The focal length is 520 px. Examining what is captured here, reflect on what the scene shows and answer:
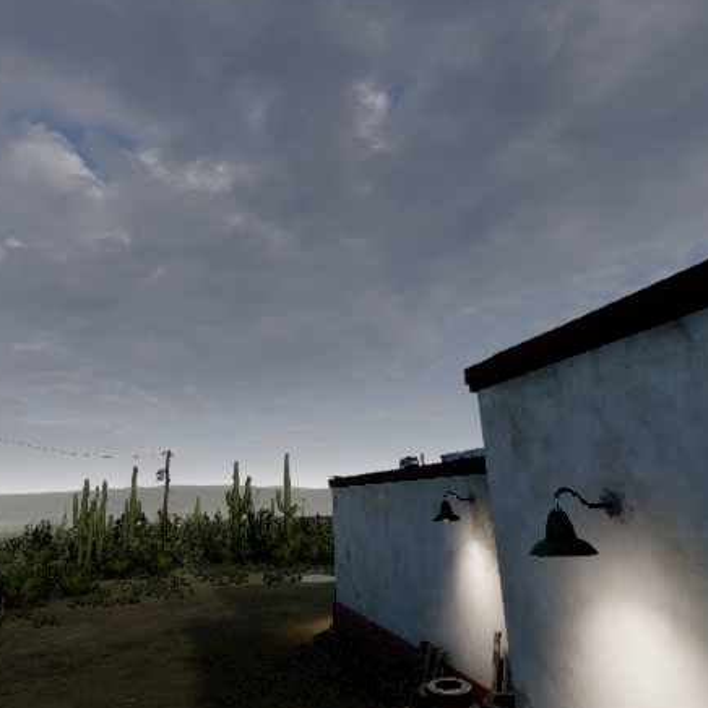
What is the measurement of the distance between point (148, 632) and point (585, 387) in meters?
17.8

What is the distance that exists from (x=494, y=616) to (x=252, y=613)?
1394 cm

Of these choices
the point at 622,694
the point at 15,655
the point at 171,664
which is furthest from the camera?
the point at 15,655

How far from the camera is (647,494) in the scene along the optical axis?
373 centimetres

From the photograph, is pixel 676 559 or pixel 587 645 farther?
pixel 587 645

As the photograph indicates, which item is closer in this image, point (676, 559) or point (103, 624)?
point (676, 559)

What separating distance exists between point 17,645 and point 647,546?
790 inches

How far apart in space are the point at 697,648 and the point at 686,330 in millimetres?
2003

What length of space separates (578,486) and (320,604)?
18557mm

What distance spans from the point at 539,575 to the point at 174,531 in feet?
266

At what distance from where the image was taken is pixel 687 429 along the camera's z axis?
11.3 feet

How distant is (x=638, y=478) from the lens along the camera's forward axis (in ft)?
12.4

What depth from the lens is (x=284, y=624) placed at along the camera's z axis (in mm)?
16754

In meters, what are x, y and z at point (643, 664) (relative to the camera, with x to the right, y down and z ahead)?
(2.00, 2.16, 3.72)

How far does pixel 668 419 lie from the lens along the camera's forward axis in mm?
3587

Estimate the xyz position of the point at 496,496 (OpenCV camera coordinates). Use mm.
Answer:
(1442, 1456, 5394)

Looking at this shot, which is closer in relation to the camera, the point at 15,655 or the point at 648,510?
the point at 648,510

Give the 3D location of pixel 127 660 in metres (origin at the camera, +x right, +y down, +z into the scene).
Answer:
(-5.95, 8.01, 13.58)

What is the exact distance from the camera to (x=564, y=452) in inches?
177

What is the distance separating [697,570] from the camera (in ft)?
11.1

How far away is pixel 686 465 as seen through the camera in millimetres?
3459

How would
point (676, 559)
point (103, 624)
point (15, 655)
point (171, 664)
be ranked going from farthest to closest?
point (103, 624) → point (15, 655) → point (171, 664) → point (676, 559)

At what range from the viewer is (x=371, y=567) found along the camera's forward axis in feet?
42.1
